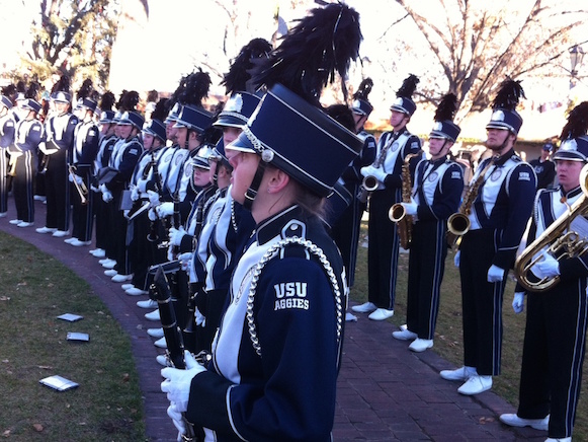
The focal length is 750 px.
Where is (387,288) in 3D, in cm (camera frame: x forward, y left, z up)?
(908, -113, -81)

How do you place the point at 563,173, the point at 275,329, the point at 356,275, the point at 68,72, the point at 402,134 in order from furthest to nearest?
the point at 68,72 > the point at 356,275 > the point at 402,134 > the point at 563,173 > the point at 275,329

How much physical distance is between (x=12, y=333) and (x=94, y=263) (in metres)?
4.15

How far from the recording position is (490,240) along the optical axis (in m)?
6.59

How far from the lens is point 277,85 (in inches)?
99.3

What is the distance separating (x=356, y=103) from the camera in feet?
33.2

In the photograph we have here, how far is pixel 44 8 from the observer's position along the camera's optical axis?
27.4 meters

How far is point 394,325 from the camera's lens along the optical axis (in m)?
8.78

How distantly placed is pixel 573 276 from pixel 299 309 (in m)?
3.63

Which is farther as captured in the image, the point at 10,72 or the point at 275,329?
the point at 10,72

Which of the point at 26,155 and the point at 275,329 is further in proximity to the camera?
the point at 26,155

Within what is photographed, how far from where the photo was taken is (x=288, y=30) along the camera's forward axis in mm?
2808

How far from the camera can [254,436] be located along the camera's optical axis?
7.15 ft

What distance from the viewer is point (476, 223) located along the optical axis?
263 inches

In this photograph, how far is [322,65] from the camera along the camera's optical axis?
2.68 meters

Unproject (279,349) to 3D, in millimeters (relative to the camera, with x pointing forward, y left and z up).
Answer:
(2162, 41, -368)

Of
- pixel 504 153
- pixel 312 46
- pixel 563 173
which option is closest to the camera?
pixel 312 46

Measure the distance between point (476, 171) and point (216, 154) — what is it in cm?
264

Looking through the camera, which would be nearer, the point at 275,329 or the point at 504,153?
the point at 275,329

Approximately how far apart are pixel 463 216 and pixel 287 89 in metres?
4.59

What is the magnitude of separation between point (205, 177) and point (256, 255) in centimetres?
419

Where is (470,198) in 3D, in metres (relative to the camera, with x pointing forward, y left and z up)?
(6.87, -1.62, 0.21)

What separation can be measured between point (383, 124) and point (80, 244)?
1579 centimetres
